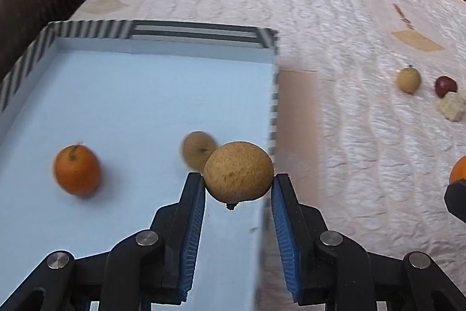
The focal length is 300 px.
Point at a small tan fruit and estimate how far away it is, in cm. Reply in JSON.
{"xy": [195, 146], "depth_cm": 17.7}
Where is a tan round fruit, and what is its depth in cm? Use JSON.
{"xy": [239, 172], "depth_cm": 11.0}
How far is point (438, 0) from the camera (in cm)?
38.1
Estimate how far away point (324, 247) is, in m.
0.075
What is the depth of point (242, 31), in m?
0.235
